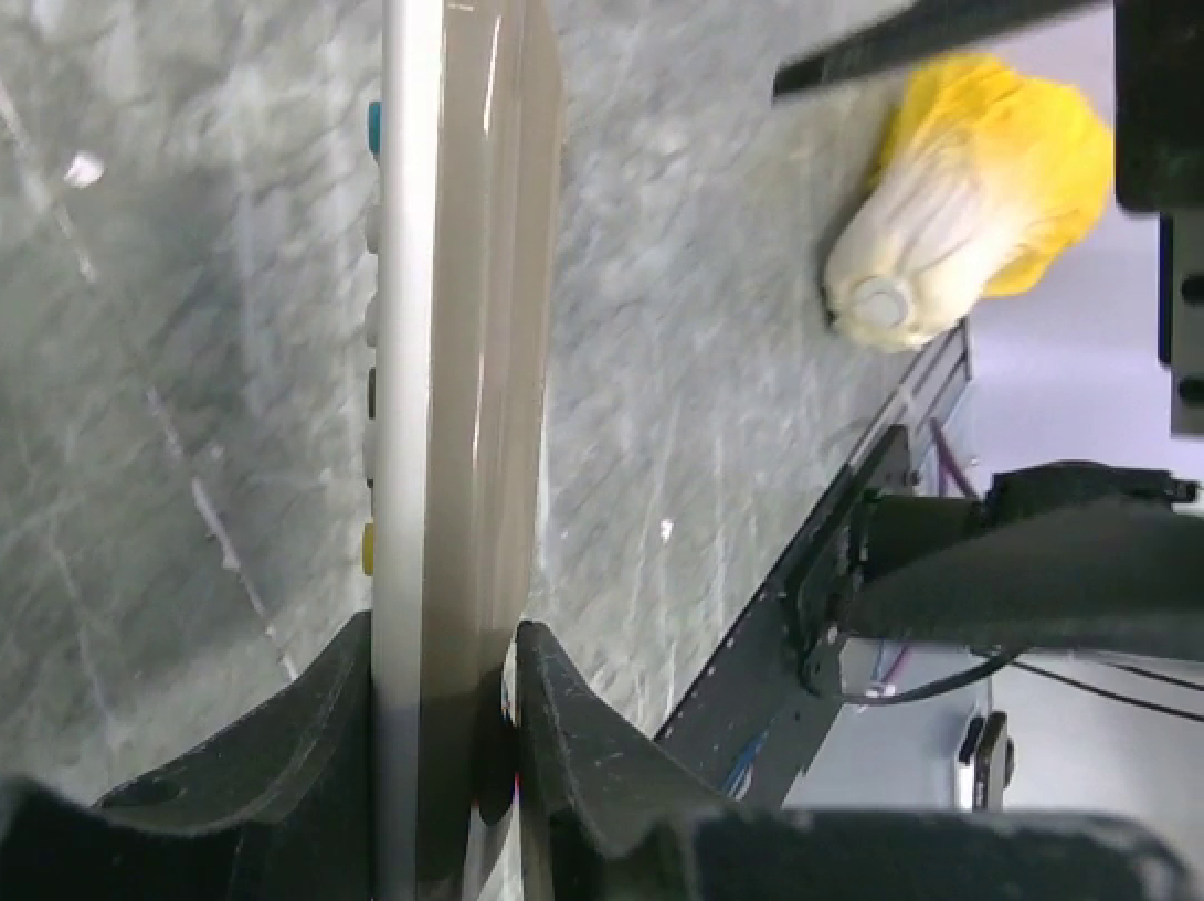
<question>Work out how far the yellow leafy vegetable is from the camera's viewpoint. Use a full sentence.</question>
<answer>Measured from the camera, the yellow leafy vegetable is 0.442 metres away.</answer>
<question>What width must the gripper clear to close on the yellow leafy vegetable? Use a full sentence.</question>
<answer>Edge to edge, the yellow leafy vegetable spans 0.112 metres.</answer>
